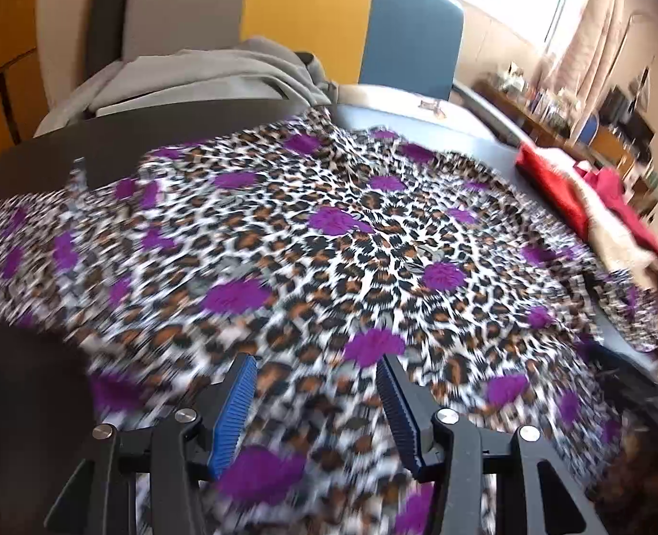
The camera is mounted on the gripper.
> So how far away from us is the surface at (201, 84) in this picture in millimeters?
Approximately 482 millimeters
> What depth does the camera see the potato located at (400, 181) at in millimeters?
The camera can't see the potato from here.
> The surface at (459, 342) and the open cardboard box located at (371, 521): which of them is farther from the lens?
The camera can't see the open cardboard box from here.
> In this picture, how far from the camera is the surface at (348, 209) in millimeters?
Approximately 229 millimeters
